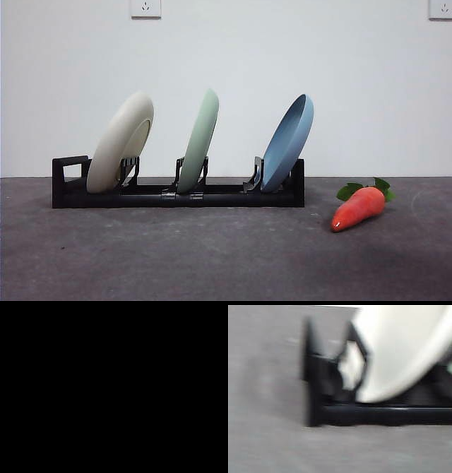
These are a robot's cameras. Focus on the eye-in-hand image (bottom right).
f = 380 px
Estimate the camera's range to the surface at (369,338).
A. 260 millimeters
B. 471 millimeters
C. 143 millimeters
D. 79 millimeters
B. 471 millimeters

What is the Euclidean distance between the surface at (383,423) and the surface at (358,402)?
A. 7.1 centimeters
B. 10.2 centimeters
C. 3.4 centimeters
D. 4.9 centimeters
C. 3.4 centimeters

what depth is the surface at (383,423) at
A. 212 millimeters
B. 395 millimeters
B. 395 millimeters

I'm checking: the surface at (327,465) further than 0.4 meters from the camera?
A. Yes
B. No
B. No

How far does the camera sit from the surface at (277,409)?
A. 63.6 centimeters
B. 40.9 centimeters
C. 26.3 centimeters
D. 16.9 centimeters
B. 40.9 centimeters

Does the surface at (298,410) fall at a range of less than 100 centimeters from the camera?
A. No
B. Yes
B. Yes

